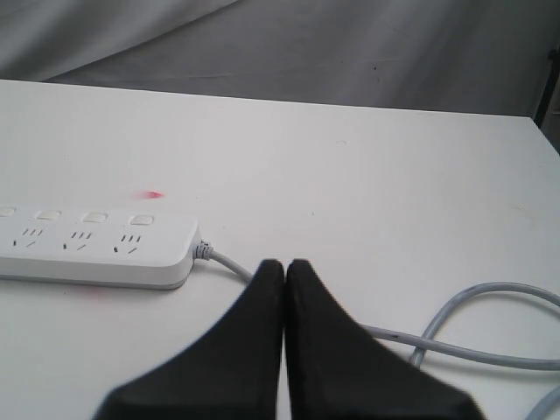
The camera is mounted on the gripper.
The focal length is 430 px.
* **the surface at 274,78 z distance from camera:** 121.5 centimeters
* **the surface at 266,246 distance from lens:** 40.3 centimeters
* **camera depth of the surface at 462,91:** 118.3 centimeters
* **the surface at 512,218 vs the surface at 214,117 nearer camera:** The surface at 512,218
* **straight-line distance the surface at 407,92 to the surface at 214,117:** 74.6 centimeters
